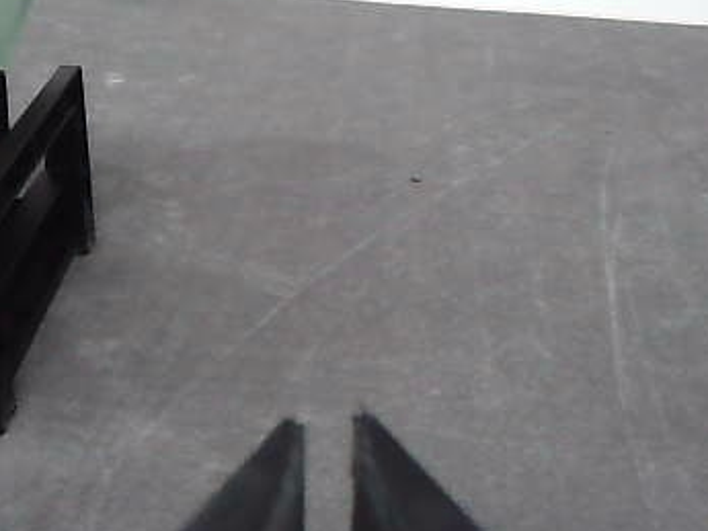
**Depth check: which is nearer the camera, point 226,478 or point 70,286?**
point 226,478

**i need the depth for point 364,72
(in m) Leave out the unit.**
0.577

**Is point 282,450 or point 273,124 the nearer one?**
point 282,450

**From the camera, how far is point 692,316? (in m) Leave out the unit.**
0.382

**From where this photo was taken, how far away is point 413,355? (in m) Leave out the unit.**
0.345

